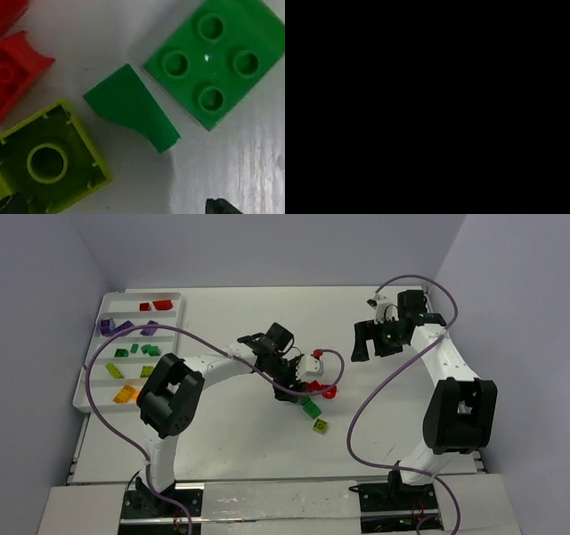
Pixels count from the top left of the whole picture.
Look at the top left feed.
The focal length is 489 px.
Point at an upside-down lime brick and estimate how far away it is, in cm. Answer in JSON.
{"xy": [37, 162], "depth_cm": 16.1}
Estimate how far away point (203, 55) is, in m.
0.157
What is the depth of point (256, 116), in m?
0.180
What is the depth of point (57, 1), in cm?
17.1
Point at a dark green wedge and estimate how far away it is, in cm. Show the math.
Location: (131, 107)
Opposite edges: (105, 78), (158, 152)
Apparent size = sqrt((158 - 105)**2 + (152 - 78)**2) = 91 px
Physical size ~ 3.0 cm
Distance from the camera = focal length * physical size / apparent size = 489 * 3.0 / 91 = 16.1 cm
